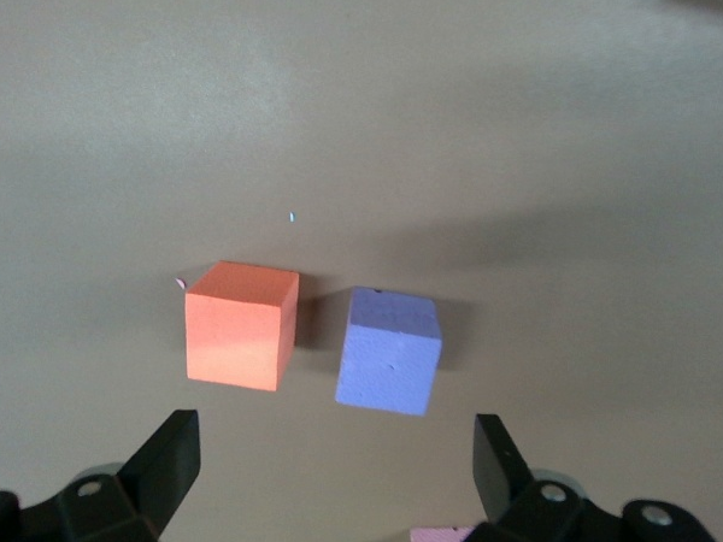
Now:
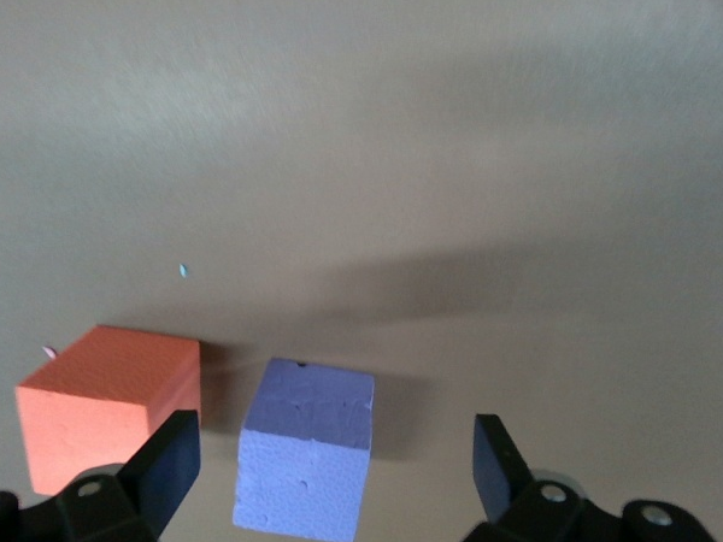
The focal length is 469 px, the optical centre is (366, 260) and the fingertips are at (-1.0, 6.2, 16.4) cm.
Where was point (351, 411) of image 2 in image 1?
[422, 318]
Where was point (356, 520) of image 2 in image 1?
[428, 396]
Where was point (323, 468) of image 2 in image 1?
[407, 354]
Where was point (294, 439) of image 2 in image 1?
[387, 331]
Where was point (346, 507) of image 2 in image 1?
[421, 385]
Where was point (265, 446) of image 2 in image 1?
[366, 337]
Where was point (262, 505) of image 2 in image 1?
[359, 384]
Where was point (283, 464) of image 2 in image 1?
[378, 351]
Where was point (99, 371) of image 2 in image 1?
[237, 287]
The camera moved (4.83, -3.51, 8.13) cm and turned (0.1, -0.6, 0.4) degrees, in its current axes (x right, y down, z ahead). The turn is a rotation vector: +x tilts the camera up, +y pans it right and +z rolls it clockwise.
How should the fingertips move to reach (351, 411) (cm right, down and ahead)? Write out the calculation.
Same point in image 1: (422, 318)
Lens distortion: small
Corrected for the turn = (422, 318) rotated by (-0.1, 0.6, -0.4) degrees = (427, 318)
Parallax in y = 318 − 411 = -93 px
Pixels from centre = 318 − 260 = 58 px
Depth = (focal length × move down − pixels from centre × move ahead) ÷ parallax = (469 × (-3.51) − 58 × 8.13) ÷ (-93) = (-1646.19 − 471.54) ÷ (-93) = -2117.73 ÷ (-93) = 22.8 cm
Right of the camera = (x − centre x) × depth ÷ focal length = (351 − 366) × 22.8 ÷ 469 = -0.7 cm
Down from the camera = (y − centre y) × depth ÷ focal length = (411 − 260) × 22.8 ÷ 469 = 7.3 cm
Offset = (right, down, depth) − fingertips = (-0.7, 7.3, 22.8) − (-1.0, 6.2, 16.4) = (0.3, 1.1, 6.4) cm
Would closing now pinch that exact spot? no
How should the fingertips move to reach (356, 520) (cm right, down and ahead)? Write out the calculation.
Same point in image 1: (428, 396)
Lens distortion: small
Corrected for the turn = (428, 396) rotated by (-0.1, 0.6, -0.4) degrees = (434, 397)
Parallax in y = 397 − 520 = -123 px
Pixels from centre = 397 − 260 = 137 px
Depth = (focal length × move down − pixels from centre × move ahead) ÷ parallax = (469 × (-3.51) − 137 × 8.13) ÷ (-123) = (-1646.19 − 1113.81) ÷ (-123) = -2760 ÷ (-123) = 22.4 cm
Right of the camera ≈ -0.5 cm
Down from the camera ≈ 12.6 cm
Offset = (right, down, depth) − fingertips = (-0.5, 12.6, 22.4) − (-1.0, 6.2, 16.4) = (0.5, 6.4, 6.0) cm
Would closing now pinch that exact spot? no
